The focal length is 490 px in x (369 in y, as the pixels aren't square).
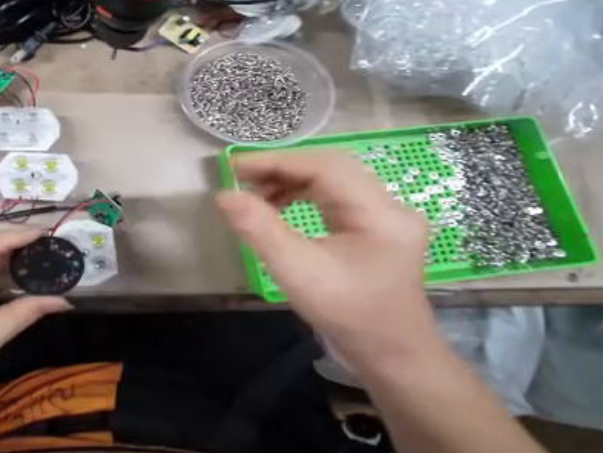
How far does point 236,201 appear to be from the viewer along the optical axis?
0.228m

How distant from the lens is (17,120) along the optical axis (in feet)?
0.995

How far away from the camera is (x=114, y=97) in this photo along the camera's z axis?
1.192 ft

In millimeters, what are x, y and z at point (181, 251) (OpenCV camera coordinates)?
(-86, 28, 377)

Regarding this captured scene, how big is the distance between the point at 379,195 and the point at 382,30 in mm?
225

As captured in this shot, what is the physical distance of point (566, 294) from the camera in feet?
1.636

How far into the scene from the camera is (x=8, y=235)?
0.819ft

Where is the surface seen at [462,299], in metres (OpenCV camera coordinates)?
(0.107, 0.067, 0.459)

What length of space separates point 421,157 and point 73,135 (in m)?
0.282

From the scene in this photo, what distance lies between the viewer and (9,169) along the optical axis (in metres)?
0.302

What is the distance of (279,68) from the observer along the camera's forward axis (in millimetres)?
392

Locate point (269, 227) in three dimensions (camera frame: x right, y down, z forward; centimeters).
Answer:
(-1.4, 0.1, 23.7)

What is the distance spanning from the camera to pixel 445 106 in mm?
483

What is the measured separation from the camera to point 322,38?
443mm
